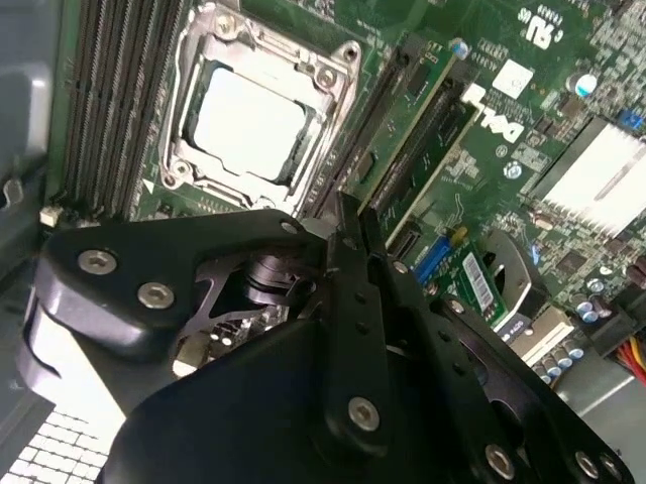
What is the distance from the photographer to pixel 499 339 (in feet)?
0.380

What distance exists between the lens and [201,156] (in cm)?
19.2

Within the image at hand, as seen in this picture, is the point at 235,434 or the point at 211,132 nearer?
the point at 235,434

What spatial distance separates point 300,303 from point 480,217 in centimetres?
12.7

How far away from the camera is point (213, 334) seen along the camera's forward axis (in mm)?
251

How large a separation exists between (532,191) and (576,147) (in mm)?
27

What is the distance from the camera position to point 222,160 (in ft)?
0.633

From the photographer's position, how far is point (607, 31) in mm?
157

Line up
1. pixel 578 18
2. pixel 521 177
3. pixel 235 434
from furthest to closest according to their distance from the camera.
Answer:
pixel 521 177
pixel 578 18
pixel 235 434

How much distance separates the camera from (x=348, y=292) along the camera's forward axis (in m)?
0.098

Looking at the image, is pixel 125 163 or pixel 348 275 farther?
pixel 125 163

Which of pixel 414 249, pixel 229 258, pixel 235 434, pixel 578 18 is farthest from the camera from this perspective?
pixel 414 249

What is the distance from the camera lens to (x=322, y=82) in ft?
0.562

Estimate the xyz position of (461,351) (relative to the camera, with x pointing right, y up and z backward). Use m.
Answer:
(0.033, -0.027, -0.095)

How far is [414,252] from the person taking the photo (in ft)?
0.716

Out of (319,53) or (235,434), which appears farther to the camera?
(319,53)

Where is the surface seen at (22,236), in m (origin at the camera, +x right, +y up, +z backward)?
(-0.163, 0.001, -0.216)

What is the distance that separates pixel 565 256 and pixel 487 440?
17.5 cm

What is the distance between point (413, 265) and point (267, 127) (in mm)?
108

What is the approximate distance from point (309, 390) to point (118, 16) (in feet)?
0.572

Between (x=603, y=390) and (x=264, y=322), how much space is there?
0.660 feet

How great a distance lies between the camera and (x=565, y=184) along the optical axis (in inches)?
6.92

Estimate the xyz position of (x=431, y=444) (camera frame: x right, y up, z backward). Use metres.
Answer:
(0.020, -0.038, -0.073)
